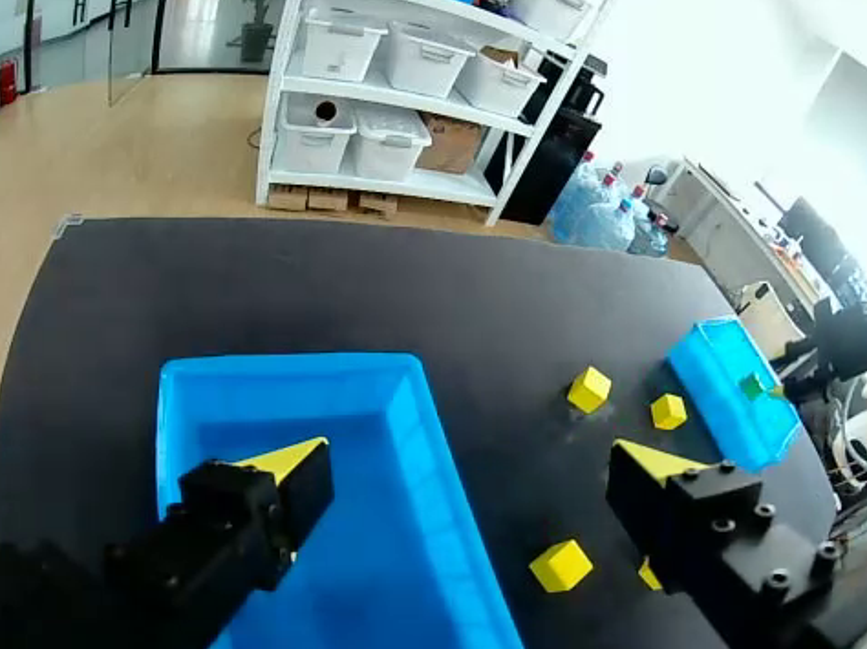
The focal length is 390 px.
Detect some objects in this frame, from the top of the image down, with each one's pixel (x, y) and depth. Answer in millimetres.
- white plastic storage bin: [341, 44], 1063 mm
- white plastic storage bin: [425, 61], 1220 mm
- white plastic storage bin: [503, 88], 1396 mm
- white metal shelf: [374, 88], 1221 mm
- cardboard box: [456, 141], 1662 mm
- white plastic storage bin: [388, 143], 1427 mm
- white plastic storage bin: [306, 143], 1317 mm
- white metal shelf: [470, 187], 1816 mm
- cardboard box: [284, 198], 1445 mm
- cardboard box: [330, 200], 1550 mm
- cardboard box: [385, 205], 1644 mm
- large blue plastic tray: [712, 361], 429 mm
- yellow cube: [589, 390], 360 mm
- yellow cube: [668, 412], 385 mm
- yellow cube: [562, 565], 228 mm

